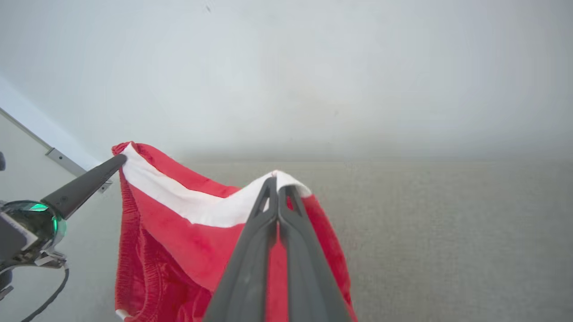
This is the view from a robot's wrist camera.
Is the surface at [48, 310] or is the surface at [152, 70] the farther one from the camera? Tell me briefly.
Looks like the surface at [152, 70].

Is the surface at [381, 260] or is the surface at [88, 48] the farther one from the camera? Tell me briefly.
Looks like the surface at [88, 48].

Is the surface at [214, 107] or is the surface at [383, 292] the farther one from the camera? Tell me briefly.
Looks like the surface at [214, 107].

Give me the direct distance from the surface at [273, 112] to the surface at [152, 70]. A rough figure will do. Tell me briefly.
Around 30 centimetres.

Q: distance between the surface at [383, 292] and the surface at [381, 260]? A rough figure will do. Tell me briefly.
Close to 3 centimetres.

